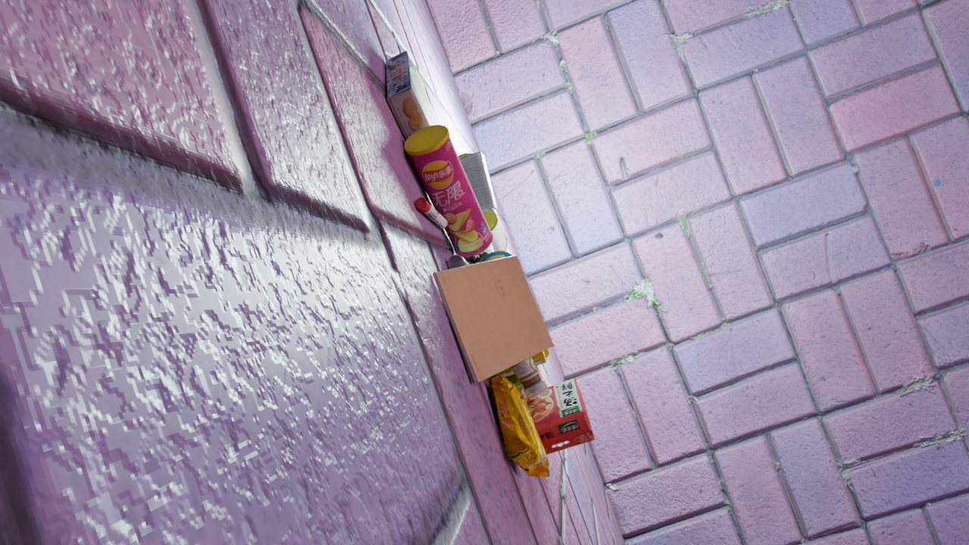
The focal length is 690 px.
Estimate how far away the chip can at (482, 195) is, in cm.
151.2
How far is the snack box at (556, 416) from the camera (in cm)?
114.4
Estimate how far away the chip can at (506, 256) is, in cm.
124.0
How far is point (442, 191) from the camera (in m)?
1.05
